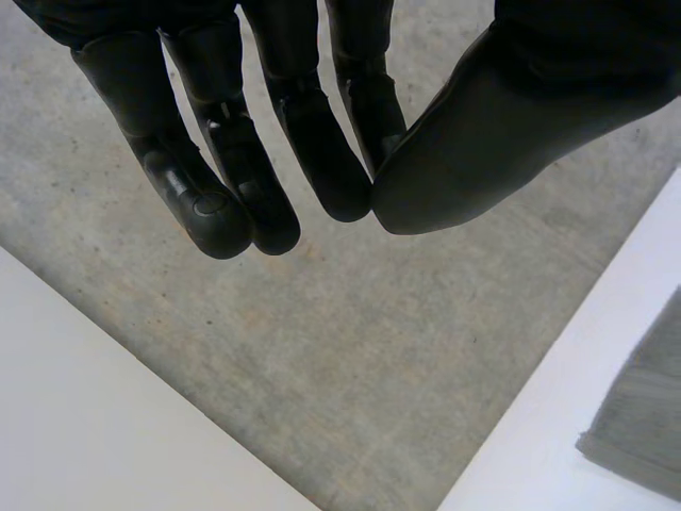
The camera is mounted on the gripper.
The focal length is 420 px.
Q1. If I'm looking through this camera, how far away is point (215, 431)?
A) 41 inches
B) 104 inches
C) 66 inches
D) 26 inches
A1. D

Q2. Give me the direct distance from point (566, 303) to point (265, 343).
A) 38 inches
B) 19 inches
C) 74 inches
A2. B

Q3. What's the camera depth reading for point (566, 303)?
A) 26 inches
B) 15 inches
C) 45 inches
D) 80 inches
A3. A

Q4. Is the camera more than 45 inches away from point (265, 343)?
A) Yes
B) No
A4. B

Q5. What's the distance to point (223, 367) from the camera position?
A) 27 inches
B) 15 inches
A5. A

